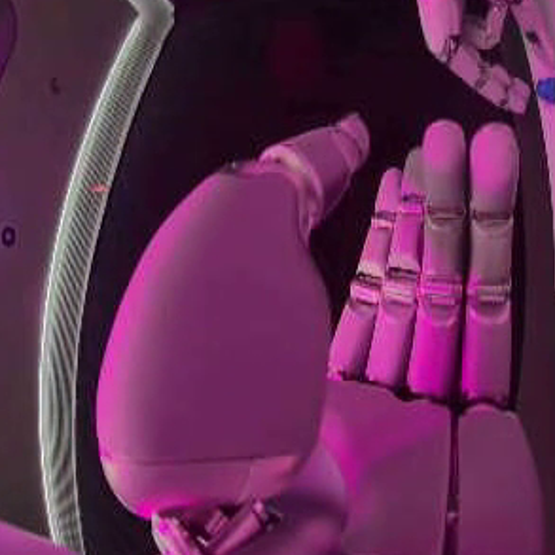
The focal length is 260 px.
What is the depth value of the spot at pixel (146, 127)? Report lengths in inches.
It's roughly 48.9 in from the lens.
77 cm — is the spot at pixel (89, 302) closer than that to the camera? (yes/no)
No.
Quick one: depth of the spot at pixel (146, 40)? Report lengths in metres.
About 1.359 m from the camera.
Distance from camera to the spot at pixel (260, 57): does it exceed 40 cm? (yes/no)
Yes.
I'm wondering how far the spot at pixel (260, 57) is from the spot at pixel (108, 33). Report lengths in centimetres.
It's about 115.5 cm.
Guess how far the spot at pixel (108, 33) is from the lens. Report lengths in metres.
About 1.154 m.
